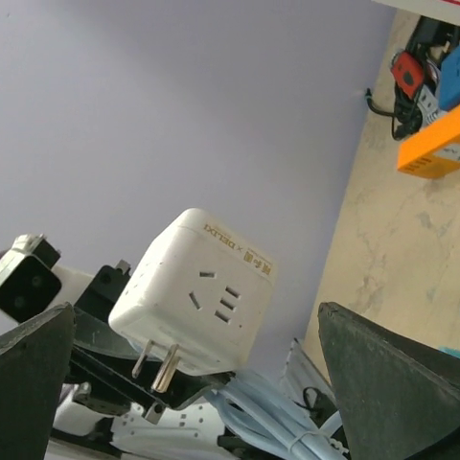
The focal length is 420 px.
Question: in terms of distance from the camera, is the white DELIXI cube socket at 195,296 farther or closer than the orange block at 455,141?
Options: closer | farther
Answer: closer

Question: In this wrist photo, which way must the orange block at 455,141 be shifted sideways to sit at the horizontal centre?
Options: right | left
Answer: left

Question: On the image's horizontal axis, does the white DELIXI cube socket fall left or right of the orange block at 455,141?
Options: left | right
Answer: left

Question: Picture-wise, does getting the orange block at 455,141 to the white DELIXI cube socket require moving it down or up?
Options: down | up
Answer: down

